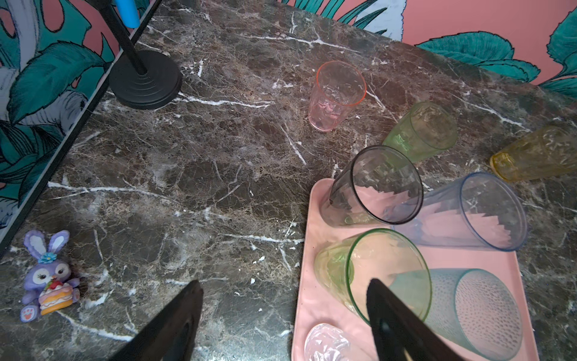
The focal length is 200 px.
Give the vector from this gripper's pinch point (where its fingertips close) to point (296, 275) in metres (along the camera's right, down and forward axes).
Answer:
(0.022, 0.092, 0.212)

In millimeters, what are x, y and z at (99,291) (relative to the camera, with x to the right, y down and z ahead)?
(-238, 143, 264)

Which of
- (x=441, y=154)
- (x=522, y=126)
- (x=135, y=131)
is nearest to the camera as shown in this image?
(x=135, y=131)

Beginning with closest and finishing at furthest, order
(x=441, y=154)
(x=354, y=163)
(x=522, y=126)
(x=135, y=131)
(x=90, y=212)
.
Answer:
(x=354, y=163) → (x=90, y=212) → (x=135, y=131) → (x=441, y=154) → (x=522, y=126)

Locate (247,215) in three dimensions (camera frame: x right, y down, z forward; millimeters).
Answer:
(-55, 60, 323)

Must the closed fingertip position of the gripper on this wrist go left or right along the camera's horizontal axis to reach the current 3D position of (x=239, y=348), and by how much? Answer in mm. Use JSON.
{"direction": "left", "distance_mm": 56}

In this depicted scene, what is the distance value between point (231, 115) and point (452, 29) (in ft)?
1.866

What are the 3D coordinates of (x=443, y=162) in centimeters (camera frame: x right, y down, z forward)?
(33.2, -2.2, 41.8)

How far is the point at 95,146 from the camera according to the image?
321 mm

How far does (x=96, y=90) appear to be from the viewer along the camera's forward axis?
0.403 m

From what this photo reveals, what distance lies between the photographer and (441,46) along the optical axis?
0.527 m

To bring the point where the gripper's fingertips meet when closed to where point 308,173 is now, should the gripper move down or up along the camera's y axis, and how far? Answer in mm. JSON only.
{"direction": "up", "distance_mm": 53}

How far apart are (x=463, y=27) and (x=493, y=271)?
50.7 cm

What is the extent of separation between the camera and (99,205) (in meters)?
0.295

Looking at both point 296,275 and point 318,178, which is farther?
point 318,178

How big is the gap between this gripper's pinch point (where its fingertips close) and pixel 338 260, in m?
0.130

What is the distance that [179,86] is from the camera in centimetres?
37.3

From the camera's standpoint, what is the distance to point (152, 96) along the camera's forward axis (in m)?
0.348

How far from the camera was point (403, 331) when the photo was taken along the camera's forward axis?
0.067m

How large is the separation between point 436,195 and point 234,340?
31.6cm

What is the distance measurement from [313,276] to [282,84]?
34.0 cm

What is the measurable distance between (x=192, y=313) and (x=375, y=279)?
0.266ft

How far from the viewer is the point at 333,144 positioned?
39.2cm

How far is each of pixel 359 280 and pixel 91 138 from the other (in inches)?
18.30

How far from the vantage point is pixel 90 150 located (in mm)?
318

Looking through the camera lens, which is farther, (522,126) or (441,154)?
(522,126)
